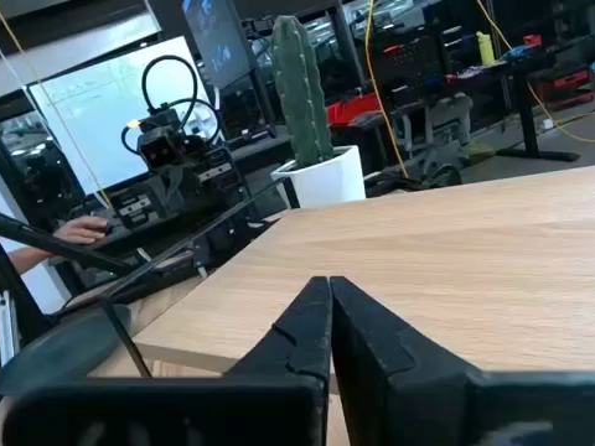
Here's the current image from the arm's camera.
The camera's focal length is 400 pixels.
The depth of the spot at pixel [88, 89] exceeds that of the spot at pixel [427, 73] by 0.9 metres.
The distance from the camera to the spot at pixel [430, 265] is 0.2 metres.
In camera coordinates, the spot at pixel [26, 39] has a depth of 3.3 metres.
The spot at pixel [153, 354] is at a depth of 0.2 metres.
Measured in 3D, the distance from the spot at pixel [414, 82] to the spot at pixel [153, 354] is 2.5 metres.
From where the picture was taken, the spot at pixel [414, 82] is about 2.4 metres away.
